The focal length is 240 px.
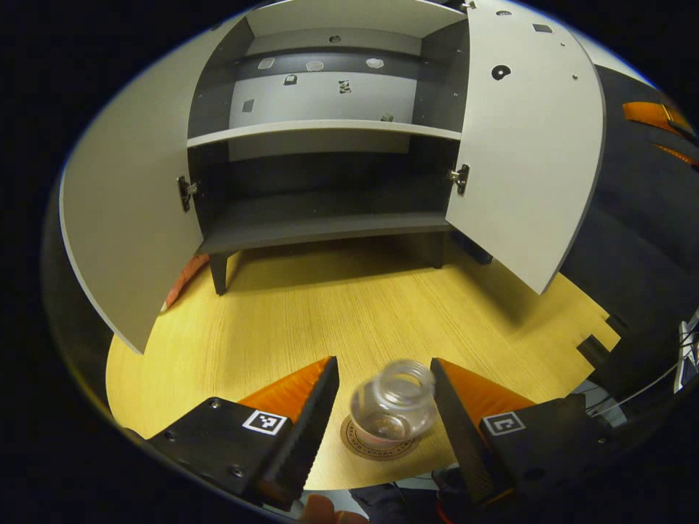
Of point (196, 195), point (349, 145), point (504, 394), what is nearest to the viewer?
point (504, 394)

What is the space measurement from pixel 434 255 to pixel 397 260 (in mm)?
76

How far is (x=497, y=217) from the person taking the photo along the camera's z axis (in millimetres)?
263

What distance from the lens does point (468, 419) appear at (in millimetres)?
67

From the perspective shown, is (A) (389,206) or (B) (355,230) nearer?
(B) (355,230)

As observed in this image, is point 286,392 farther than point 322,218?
No

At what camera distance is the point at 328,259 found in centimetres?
47.8

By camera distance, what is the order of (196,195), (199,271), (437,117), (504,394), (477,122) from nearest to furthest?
(504,394) → (477,122) → (196,195) → (437,117) → (199,271)

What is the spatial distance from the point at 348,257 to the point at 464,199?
26.3 centimetres

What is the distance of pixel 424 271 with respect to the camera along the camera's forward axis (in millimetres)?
436

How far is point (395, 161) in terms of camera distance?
0.562 meters

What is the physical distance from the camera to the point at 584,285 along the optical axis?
0.393 m

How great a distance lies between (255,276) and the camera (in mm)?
436

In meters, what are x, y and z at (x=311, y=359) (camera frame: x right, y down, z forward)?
(-0.055, 0.146, 0.282)

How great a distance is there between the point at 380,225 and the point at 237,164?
1.390ft

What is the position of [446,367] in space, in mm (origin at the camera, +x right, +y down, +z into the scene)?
(58, 75, 121)

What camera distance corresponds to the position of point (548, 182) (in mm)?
170

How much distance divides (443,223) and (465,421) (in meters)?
0.361

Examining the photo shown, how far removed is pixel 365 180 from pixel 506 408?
1.985ft

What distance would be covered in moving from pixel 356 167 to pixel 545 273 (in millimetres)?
511

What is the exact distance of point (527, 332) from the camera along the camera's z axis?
0.927 ft

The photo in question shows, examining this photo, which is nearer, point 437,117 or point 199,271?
point 437,117

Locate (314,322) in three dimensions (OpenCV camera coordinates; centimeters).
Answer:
(-5.6, 10.2, 34.0)
